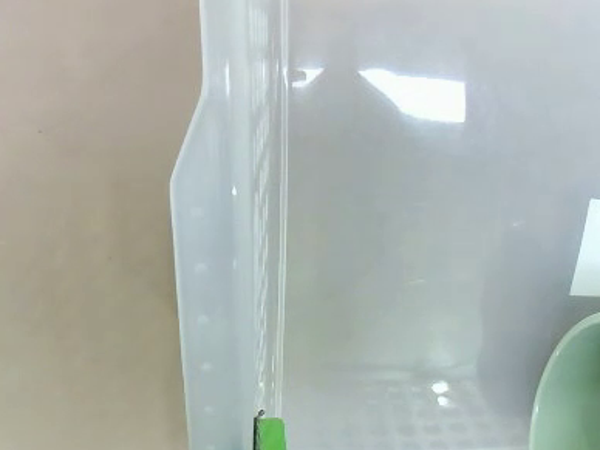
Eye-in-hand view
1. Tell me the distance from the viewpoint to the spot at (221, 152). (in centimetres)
9.0 cm
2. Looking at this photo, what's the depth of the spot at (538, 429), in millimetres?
192 mm
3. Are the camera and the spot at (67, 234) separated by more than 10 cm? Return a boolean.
True
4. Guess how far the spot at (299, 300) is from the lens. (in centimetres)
20.0 cm
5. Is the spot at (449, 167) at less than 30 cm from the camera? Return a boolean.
True
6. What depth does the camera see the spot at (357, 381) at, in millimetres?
210 mm
